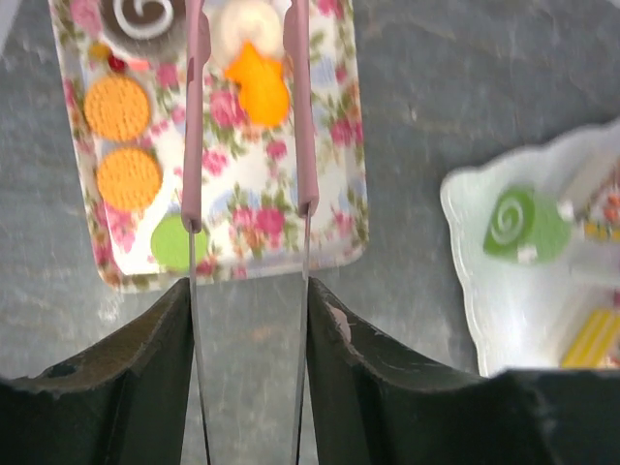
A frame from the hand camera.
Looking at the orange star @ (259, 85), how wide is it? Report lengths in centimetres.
3.5 centimetres

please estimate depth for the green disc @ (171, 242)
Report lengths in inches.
12.8 inches

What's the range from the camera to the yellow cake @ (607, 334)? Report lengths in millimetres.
370 millimetres

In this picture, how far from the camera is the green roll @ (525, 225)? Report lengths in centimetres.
31.4 centimetres

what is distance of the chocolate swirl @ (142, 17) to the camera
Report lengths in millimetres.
275 millimetres

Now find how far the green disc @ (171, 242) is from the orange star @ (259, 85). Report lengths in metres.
0.133 metres

